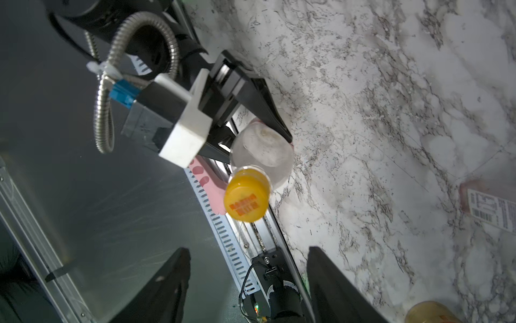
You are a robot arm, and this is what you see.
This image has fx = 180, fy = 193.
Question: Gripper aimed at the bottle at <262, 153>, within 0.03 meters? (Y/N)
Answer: Y

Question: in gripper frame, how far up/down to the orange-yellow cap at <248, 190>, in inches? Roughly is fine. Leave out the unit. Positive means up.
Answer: 1

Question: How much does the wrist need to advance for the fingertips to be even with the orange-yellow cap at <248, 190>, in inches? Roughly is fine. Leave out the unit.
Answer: 1

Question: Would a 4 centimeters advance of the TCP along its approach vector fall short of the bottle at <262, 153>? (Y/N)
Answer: Y

